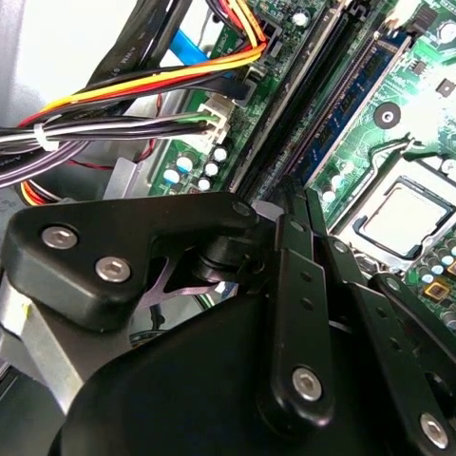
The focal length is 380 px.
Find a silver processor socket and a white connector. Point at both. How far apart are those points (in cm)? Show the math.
Silver processor socket: at (404, 209), depth: about 18.5 cm
White connector: at (218, 106), depth: about 15.3 cm
Offset across the image: about 9.6 cm
Depth offset = 18.5 - 15.3 = 3.2 cm
Straight-line distance = sqrt(offset across the image^2 + depth offset^2) = sqrt(9.6^2 + 3.2^2) = 10.1 cm
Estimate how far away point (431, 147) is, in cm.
17.3
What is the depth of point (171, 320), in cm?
25.9
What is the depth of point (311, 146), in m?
0.176
